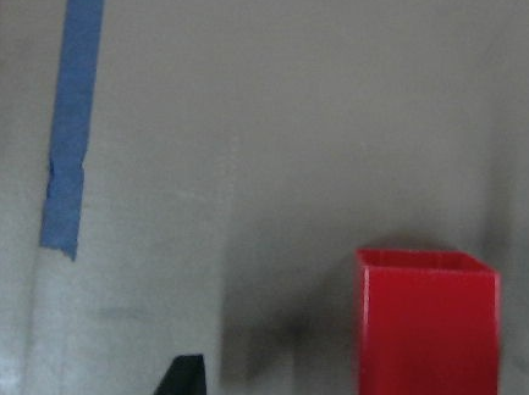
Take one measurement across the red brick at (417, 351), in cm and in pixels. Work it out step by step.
Physical size ≈ 3.2 cm
Edges: (358, 351), (499, 351)
Apparent size = 499 − 358 = 141 px
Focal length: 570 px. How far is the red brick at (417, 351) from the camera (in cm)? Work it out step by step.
Distance = focal length × physical size ÷ apparent size = 570 × 3.2 ÷ 141 = 12.9 cm
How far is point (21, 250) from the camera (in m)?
0.157
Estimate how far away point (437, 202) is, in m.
0.161
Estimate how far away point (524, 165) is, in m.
0.163
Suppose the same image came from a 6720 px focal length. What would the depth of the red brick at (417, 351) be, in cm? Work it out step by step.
Distance = focal length × physical size ÷ apparent size = 6720 × 3.2 ÷ 141 = 152.5 cm
